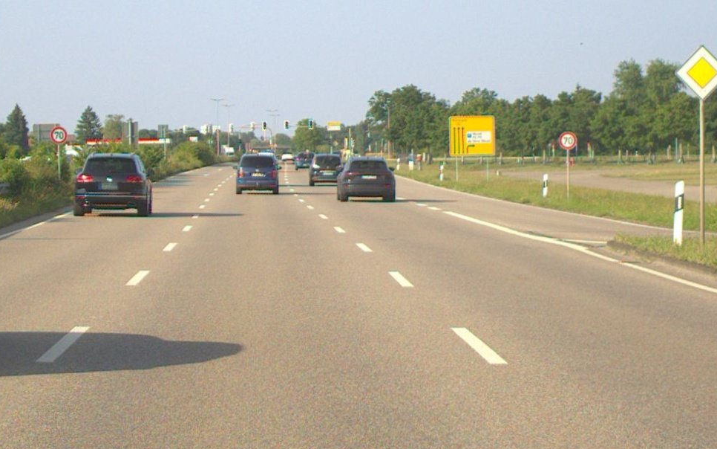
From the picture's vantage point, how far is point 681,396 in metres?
16.6

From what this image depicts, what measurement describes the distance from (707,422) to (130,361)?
211 inches

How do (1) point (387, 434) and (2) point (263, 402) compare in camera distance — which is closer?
(1) point (387, 434)

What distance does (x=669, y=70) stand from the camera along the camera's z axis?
125ft

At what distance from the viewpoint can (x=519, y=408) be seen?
51.0ft

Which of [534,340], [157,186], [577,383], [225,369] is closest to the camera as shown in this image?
[577,383]

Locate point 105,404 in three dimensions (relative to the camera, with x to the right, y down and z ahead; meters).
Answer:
(-1.56, 1.10, 15.69)

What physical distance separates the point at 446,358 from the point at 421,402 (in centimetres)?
333

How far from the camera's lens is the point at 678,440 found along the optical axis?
14001 mm

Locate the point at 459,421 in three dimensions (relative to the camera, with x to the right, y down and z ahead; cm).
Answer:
(59, 114, 1494)

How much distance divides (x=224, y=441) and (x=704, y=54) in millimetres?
24835

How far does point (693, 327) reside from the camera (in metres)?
23.0

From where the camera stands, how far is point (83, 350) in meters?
19.7

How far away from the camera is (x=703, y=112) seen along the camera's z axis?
37761mm

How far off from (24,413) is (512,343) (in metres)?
6.76

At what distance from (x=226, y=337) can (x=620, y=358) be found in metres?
3.61

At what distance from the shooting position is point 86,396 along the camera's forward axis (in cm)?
1626

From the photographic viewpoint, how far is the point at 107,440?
13.7 m

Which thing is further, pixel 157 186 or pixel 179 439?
pixel 157 186

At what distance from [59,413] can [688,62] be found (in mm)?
23863

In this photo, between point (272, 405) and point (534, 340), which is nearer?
point (272, 405)

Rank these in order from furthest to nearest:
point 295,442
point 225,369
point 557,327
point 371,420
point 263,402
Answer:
point 557,327
point 225,369
point 263,402
point 371,420
point 295,442

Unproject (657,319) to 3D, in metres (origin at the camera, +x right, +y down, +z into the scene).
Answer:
(2.83, 0.89, 24.24)
